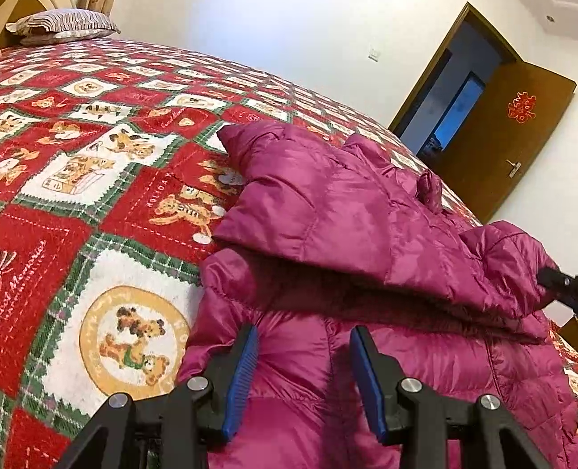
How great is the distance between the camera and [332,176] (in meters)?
0.161

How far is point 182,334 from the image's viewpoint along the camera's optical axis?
103 mm

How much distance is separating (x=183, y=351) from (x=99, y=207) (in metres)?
0.101

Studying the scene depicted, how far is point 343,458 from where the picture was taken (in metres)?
0.079

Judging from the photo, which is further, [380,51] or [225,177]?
[380,51]

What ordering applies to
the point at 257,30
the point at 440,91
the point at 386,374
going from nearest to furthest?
the point at 386,374 → the point at 257,30 → the point at 440,91

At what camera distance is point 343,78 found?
191.6 centimetres

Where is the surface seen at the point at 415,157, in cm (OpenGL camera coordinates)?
(41.7, 26.5, -83.1)

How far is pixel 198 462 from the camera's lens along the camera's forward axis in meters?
0.043

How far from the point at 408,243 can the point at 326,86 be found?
217.3cm

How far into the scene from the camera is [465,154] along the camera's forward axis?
2.234m

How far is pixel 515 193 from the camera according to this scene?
5.583 ft

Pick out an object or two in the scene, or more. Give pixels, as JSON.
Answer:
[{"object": "patterned bed", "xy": [54, 186]}]

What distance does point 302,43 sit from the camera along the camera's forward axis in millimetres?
1715

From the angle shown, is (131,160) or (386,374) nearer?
(386,374)

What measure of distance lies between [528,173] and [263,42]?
2325 millimetres

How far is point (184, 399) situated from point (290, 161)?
0.127 meters

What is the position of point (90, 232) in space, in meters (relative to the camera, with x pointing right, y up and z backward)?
(-0.105, 0.004, -0.118)
